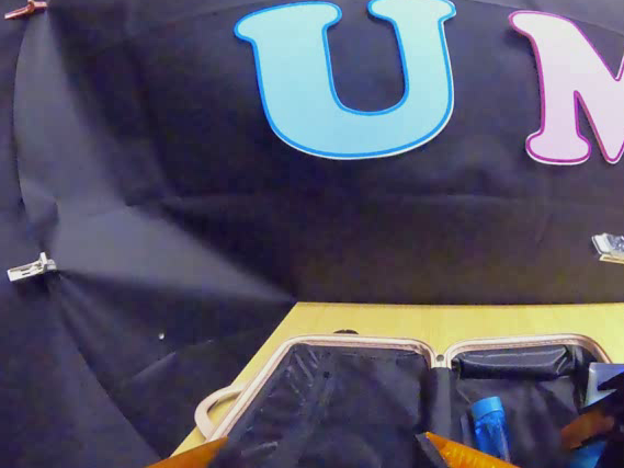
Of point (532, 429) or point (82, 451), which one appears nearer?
point (532, 429)

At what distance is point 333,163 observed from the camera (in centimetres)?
54.5

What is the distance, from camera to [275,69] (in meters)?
0.485

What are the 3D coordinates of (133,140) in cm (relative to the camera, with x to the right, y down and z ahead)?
(-32.4, -20.3, 57.0)

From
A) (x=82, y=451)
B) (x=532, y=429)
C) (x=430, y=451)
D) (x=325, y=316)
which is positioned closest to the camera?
(x=430, y=451)

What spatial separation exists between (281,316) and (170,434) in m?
0.383

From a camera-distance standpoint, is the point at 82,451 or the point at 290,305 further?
the point at 290,305

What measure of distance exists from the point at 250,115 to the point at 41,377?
599 millimetres

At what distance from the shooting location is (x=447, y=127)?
1.576 feet

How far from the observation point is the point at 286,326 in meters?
0.679

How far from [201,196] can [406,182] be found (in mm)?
355

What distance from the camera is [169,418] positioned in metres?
0.584

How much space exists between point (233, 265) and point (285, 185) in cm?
22.6

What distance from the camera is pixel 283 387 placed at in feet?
1.342

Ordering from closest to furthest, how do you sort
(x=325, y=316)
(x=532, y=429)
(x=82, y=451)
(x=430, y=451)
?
1. (x=430, y=451)
2. (x=532, y=429)
3. (x=82, y=451)
4. (x=325, y=316)

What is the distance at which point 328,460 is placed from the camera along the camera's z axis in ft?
0.934

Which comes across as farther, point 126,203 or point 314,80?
point 126,203

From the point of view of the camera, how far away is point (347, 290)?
68.7 cm

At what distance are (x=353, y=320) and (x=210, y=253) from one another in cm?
31.9

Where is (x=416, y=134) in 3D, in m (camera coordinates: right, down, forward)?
(0.149, -0.171, 0.490)

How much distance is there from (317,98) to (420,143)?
0.552 ft

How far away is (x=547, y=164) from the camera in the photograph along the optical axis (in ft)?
1.510

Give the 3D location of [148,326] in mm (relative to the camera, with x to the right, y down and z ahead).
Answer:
(-333, 199, 640)
